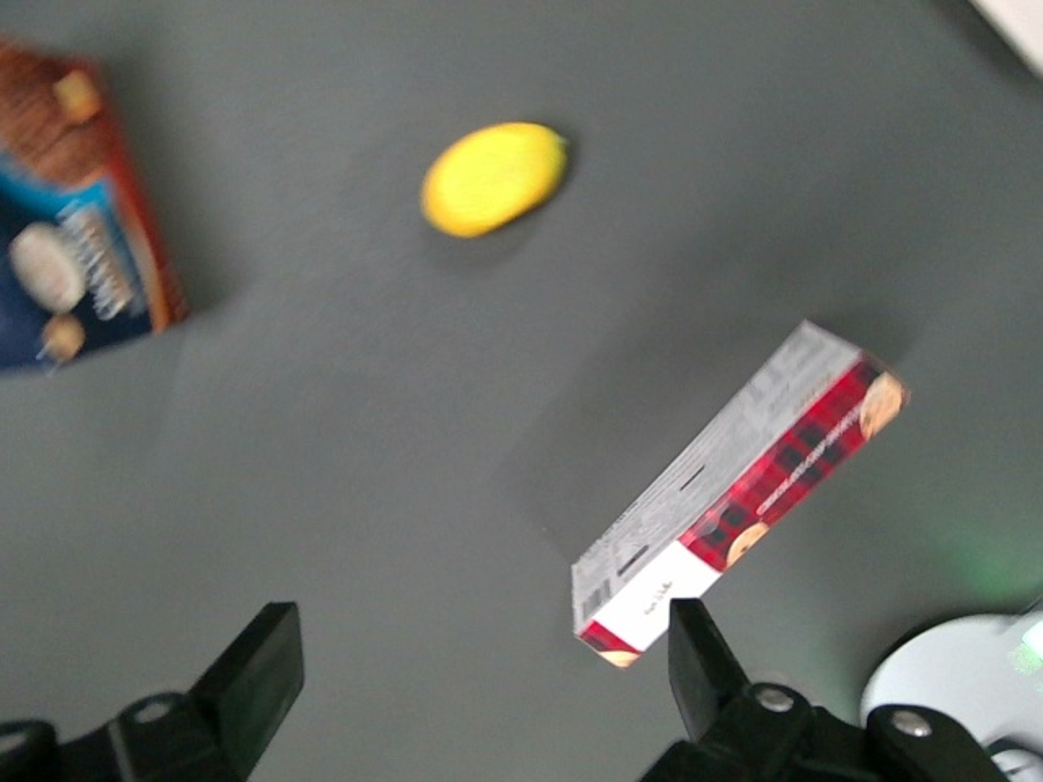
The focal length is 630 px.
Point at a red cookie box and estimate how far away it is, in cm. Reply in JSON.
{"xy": [743, 489], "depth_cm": 34.9}
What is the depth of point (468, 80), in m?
0.372
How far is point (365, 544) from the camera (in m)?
0.474
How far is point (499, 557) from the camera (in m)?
0.476
